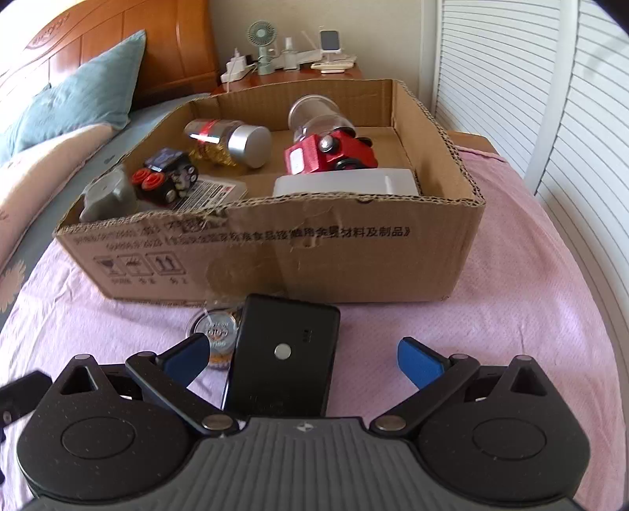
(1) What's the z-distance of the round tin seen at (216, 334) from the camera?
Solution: approximately 16 centimetres
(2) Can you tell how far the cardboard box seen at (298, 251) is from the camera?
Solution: approximately 13 centimetres
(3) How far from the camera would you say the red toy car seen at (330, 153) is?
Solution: approximately 17 centimetres
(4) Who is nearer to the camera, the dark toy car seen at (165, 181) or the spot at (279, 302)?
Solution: the spot at (279, 302)
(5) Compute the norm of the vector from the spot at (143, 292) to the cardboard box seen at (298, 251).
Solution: approximately 11 centimetres
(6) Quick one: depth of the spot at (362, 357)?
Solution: approximately 15 centimetres
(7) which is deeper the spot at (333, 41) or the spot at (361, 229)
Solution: the spot at (333, 41)
